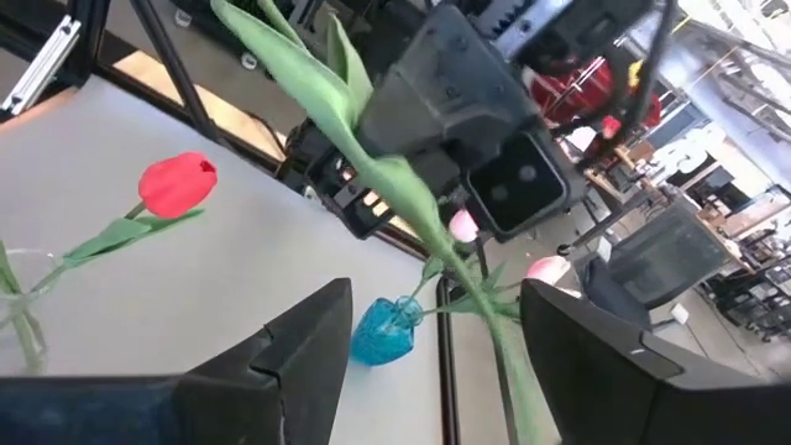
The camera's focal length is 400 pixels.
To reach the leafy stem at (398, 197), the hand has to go left.
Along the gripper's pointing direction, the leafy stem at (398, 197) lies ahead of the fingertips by 3.2 centimeters.
